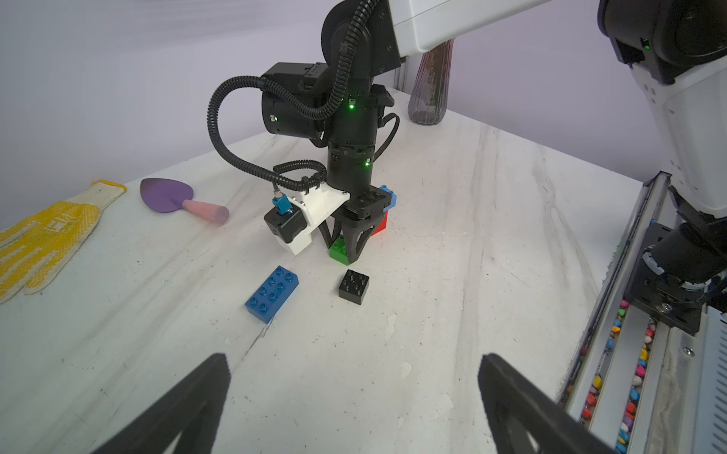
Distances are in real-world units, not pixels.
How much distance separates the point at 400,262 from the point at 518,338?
170mm

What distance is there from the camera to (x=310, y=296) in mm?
345

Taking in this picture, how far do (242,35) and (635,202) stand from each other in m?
0.862

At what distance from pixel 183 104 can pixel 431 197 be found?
54.1 cm

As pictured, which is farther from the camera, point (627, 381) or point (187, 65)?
point (187, 65)

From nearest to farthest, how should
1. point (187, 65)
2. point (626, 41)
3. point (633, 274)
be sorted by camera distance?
point (626, 41)
point (633, 274)
point (187, 65)

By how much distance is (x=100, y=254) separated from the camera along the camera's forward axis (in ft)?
1.263

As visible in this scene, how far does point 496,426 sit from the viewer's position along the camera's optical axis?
0.086 metres

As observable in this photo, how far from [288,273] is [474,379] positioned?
9.89 inches

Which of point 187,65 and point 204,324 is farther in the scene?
point 187,65

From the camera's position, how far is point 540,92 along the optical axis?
2.132ft

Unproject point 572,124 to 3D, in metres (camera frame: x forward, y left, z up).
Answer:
(0.636, -0.534, 0.233)

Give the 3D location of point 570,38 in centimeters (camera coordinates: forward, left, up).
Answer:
(56.9, -47.4, 38.9)

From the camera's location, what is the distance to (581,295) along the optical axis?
35.5 cm

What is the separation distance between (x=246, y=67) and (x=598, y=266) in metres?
0.762

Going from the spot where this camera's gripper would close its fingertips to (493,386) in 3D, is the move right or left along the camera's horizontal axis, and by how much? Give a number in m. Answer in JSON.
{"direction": "right", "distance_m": 0.047}

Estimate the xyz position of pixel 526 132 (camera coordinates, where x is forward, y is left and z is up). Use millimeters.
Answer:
(712, -467, 238)

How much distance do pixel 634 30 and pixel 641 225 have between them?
0.389m

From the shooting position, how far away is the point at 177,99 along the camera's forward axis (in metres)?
0.520

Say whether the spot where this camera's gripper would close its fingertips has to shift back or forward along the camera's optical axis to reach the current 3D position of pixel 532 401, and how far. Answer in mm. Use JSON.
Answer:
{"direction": "back", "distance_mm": 24}

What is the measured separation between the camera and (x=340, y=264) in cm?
38.2

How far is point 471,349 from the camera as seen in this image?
303 millimetres

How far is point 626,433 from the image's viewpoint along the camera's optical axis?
25.3 cm

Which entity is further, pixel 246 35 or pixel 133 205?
pixel 246 35

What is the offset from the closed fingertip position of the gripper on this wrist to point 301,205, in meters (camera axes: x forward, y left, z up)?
(0.183, 0.063, 0.069)

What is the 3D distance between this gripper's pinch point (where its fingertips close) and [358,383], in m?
0.213

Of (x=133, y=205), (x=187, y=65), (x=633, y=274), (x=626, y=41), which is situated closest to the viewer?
(x=626, y=41)
